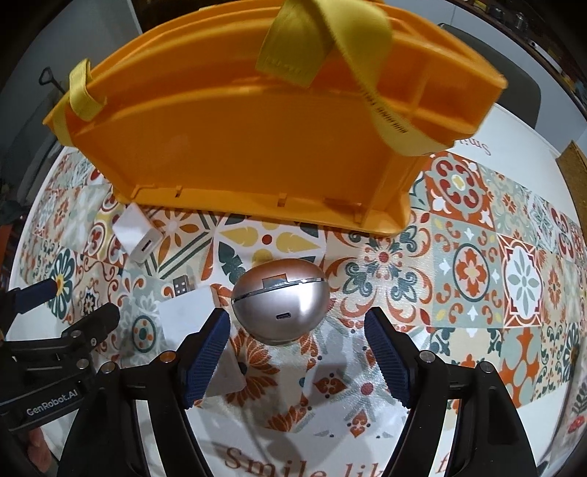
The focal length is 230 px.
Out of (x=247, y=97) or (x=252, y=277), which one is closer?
(x=247, y=97)

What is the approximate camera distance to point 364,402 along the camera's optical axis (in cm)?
13.1

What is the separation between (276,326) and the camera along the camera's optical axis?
0.420 feet

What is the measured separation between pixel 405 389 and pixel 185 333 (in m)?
0.137

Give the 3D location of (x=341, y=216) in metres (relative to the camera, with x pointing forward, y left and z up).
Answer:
(0.161, -0.033, 0.027)

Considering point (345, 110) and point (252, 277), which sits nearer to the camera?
point (345, 110)

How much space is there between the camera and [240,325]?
0.153 metres

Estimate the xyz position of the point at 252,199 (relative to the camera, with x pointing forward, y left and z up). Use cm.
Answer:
(16.9, 3.4, 4.1)

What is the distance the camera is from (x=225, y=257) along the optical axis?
17.2 cm

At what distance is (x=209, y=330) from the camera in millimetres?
91

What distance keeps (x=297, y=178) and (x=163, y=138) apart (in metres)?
0.091

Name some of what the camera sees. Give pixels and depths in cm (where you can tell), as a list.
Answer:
- orange crate (257,139): 10.7 cm
- white charger block (138,233): 15.7 cm
- grey chair (528,95)
- USB plug (183,308): 14.1 cm
- cork block (575,161)
- silver egg-shaped case (280,298): 13.0 cm

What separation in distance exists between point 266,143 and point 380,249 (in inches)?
4.55

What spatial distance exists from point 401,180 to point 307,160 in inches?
2.28

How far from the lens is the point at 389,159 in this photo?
95 millimetres

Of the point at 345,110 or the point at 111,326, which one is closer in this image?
the point at 345,110

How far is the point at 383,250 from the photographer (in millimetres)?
169

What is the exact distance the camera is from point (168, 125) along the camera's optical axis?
0.094 m
